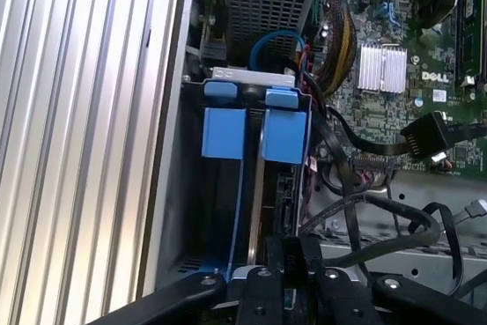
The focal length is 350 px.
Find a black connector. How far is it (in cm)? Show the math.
Pixel: (427, 135)
Endpoints: (437, 112), (450, 147)
Apparent span = sqrt((450 - 437)**2 + (147 - 112)**2) = 37 px
True span ~ 1.3 cm
Depth = focal length * true span / apparent span = 350 * 1.3 / 37 = 12.3 cm
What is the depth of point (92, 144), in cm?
34.1
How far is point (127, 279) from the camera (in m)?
0.328
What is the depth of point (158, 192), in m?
0.168
